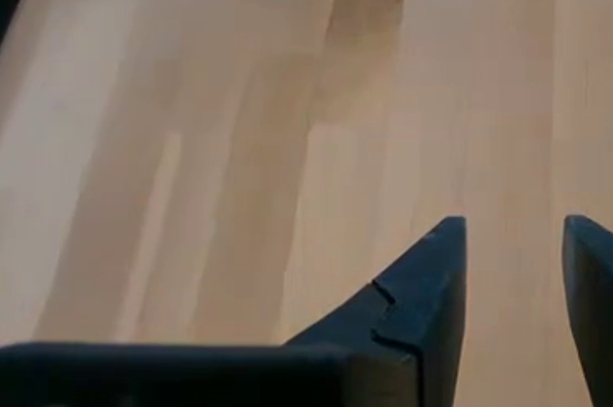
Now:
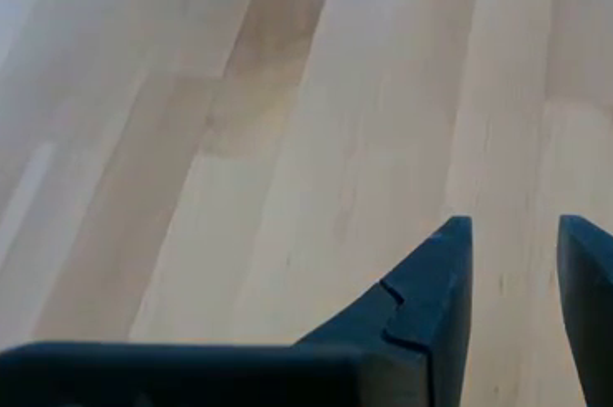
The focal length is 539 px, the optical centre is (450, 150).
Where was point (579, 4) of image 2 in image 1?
out of view
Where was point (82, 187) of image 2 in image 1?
[212, 167]
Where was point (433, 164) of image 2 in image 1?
[537, 115]
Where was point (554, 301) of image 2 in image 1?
out of view
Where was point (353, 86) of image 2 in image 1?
[449, 49]
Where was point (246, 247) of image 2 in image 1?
[372, 208]
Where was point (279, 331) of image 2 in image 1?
hidden
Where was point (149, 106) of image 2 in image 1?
[260, 87]
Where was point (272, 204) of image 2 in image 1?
[390, 166]
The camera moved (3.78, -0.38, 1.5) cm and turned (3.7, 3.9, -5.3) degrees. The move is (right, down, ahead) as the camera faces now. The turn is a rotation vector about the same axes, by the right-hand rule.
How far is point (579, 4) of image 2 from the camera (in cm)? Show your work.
In image 1: out of view, so can't triangulate
Depth ≈ 32.4 cm
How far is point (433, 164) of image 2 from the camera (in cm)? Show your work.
In image 1: (537, 115)
Lens distortion: small
Corrected for the turn = (537, 115) rotated by (-3.7, -3.9, 5.3) degrees = (501, 156)
Shift in x = 501 − 433 = 68 px
Pixels from centre = 501 − 450 = 51 px
Depth = (focal length × move right − pixels from centre × move ahead) / shift = (539 × 3.78 − 51 × 1.5) / 68 = (2037.42 − 76.5) / 68 = 1960.92 / 68 = 28.8 cm
